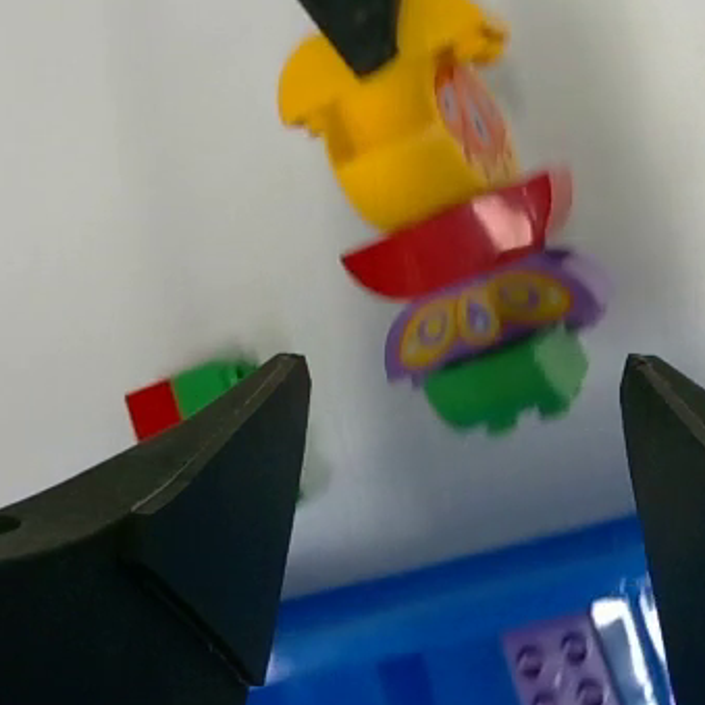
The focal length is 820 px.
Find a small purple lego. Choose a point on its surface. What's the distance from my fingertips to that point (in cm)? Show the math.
Where the fingertips would meet: pixel (461, 383), depth ≈ 14.9 cm
Small purple lego: pixel (556, 664), depth ≈ 27.7 cm
Forward = object depth - fingertip depth = 27.7 - 14.9 = 12.8 cm
Right of the fingertips ≈ 3.0 cm
Down from the fingertips ≈ 11.5 cm
Distance = √(forward² + right² + down²) = √(12.8² + 3.0² + 11.5²) = 17.5 cm
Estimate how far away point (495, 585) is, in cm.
24.0
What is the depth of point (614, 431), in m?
0.309
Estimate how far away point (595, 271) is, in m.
0.317
